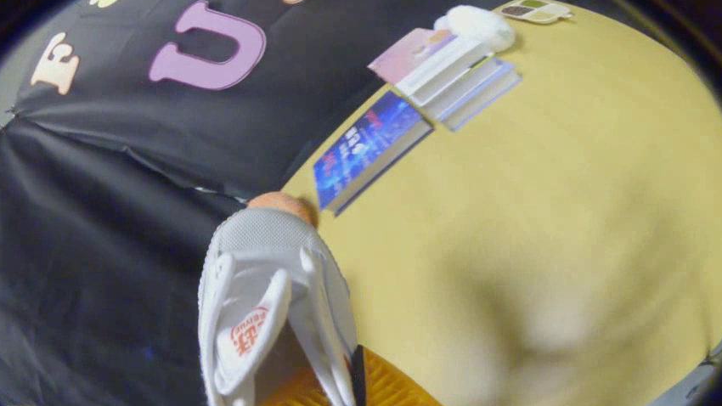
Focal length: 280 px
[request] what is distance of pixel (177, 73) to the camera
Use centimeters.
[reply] 60.9cm
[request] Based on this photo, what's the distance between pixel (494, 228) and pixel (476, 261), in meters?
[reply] 0.051m
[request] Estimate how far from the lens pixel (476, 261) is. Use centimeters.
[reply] 31.0cm
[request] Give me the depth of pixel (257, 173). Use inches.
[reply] 36.8in
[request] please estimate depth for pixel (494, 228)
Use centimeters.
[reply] 31.3cm
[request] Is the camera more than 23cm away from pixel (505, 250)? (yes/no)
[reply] yes
